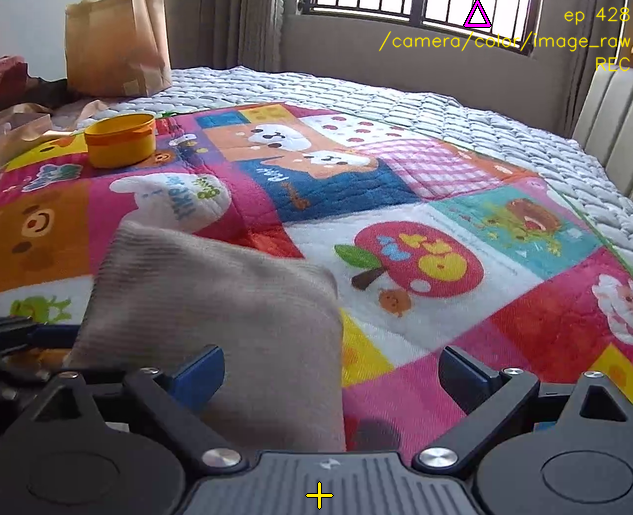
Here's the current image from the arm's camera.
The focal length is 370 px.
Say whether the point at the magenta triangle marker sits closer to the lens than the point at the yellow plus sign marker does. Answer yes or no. No
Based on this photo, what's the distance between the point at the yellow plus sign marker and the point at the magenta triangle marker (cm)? ~225.6 centimetres
